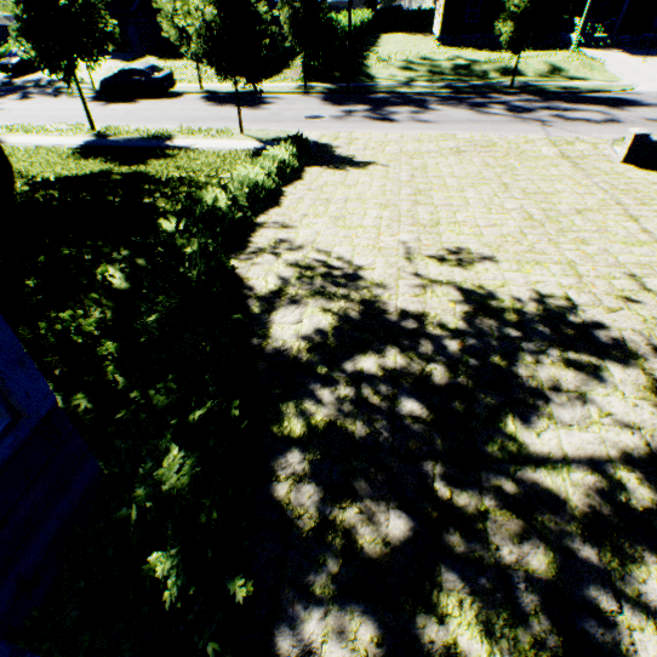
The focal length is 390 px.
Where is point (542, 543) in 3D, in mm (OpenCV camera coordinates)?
(1623, 1641, 3067)

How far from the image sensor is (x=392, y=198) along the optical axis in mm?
9469

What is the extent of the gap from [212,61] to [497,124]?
11845 mm

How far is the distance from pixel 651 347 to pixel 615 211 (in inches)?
210

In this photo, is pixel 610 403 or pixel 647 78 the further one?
pixel 647 78

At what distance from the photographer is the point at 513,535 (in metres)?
3.11

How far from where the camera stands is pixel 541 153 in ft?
45.0

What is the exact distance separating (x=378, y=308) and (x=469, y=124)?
15467mm

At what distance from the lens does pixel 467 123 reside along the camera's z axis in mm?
17241

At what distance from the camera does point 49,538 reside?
2.25 metres

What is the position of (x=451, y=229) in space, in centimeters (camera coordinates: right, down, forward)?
(238, -193, 772)

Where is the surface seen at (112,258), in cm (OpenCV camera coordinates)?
(-329, -106, 569)

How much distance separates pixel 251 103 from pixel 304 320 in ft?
69.6

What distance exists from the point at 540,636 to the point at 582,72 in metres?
33.8

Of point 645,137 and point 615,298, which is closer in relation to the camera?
point 615,298

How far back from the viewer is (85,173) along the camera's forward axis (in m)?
10.8

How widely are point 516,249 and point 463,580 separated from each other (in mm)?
5671

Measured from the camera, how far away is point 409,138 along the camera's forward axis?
15.3 m

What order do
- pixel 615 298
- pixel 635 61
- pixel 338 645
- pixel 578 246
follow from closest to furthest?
1. pixel 338 645
2. pixel 615 298
3. pixel 578 246
4. pixel 635 61

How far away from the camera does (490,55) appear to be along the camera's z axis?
99.0ft

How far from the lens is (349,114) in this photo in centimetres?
1901

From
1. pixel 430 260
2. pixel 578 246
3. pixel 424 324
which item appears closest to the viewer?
pixel 424 324

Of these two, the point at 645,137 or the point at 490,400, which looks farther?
the point at 645,137
